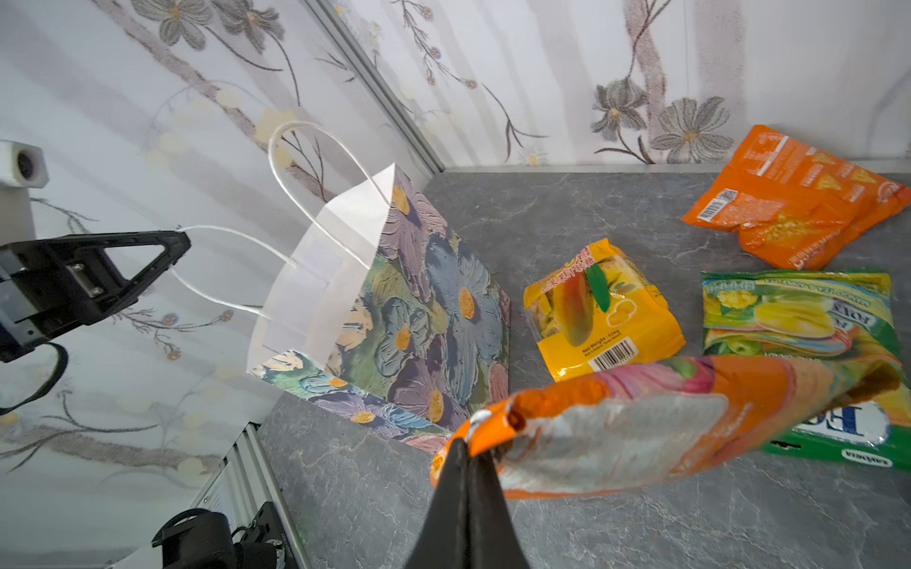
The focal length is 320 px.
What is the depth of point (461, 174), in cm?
78.8
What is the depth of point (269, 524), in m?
0.52
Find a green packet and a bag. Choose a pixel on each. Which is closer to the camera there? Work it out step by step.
Green packet: at (817, 315), depth ≈ 28.0 cm
Bag: at (381, 333), depth ≈ 24.8 cm
Comparison: 24.8 < 28.0
Answer: bag
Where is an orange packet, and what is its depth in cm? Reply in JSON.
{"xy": [798, 200], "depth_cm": 32.6}
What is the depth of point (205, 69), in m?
0.55
